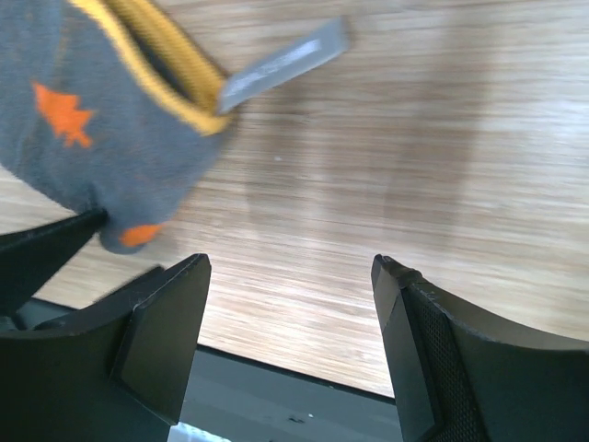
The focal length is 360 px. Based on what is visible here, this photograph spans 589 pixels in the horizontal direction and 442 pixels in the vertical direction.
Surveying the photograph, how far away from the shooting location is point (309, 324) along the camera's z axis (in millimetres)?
210

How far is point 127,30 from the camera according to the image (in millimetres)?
151

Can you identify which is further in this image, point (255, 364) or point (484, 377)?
point (255, 364)

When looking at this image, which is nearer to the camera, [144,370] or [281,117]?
[144,370]

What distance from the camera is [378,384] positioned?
0.213 m

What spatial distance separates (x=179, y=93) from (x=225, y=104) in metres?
0.022

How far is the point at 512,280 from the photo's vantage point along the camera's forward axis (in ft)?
0.496

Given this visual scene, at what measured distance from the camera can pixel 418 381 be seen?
0.099m

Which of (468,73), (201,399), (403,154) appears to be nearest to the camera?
(468,73)

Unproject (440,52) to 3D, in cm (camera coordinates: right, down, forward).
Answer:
(4.9, -5.7, 12.1)

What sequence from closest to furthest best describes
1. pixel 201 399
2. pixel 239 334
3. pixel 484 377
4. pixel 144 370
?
pixel 484 377 → pixel 144 370 → pixel 239 334 → pixel 201 399

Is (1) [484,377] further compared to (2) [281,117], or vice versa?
(2) [281,117]

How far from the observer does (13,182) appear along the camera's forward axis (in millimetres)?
250

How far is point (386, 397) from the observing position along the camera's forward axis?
0.710 feet

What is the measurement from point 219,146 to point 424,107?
9.2 cm

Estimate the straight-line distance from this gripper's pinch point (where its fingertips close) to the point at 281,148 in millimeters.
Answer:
52

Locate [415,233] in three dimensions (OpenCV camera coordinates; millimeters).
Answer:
(52, 6, 157)

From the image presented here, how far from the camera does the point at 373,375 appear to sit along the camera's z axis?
211 millimetres

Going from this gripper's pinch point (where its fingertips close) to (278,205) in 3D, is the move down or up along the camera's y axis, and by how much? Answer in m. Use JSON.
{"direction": "up", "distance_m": 0.025}

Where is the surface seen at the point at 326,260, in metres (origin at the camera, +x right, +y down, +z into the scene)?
(0.015, 0.020, 0.182)

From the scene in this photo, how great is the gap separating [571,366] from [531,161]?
0.340 ft

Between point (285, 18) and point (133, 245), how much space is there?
152 mm

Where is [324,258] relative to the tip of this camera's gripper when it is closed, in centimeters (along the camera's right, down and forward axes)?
(1.7, 0.1, 3.3)

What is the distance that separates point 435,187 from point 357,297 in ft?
0.238

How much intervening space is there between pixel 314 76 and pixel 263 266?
10.4cm

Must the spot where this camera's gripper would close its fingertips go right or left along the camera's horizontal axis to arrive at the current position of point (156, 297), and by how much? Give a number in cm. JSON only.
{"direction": "left", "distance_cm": 3.5}

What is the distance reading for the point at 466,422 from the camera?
0.072 meters
